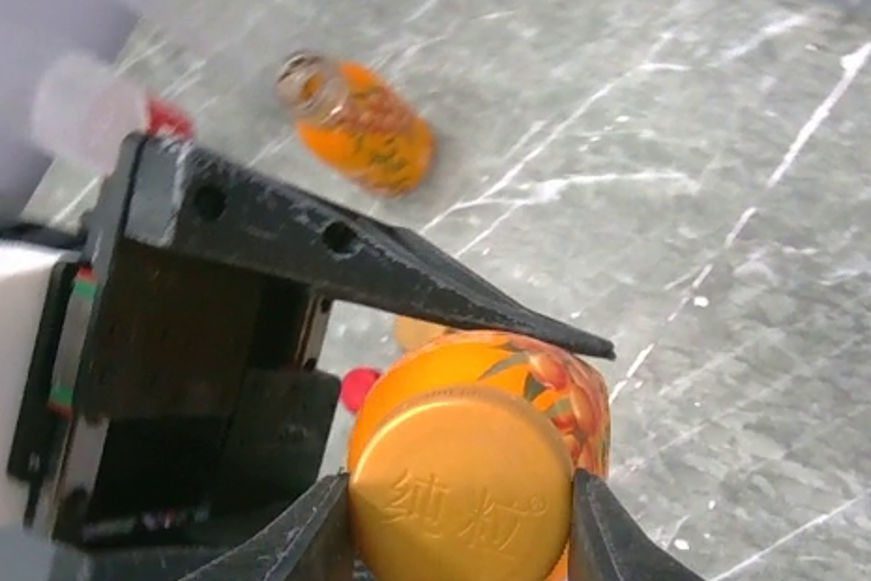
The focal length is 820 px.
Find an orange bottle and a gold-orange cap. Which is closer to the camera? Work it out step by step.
Orange bottle: pixel (364, 130), depth ~ 48.3 cm
Gold-orange cap: pixel (463, 463), depth ~ 13.5 cm
Depths: 13.5 < 48.3
Answer: gold-orange cap
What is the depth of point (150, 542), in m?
0.186
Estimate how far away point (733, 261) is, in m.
0.478
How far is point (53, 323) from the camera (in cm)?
16.9
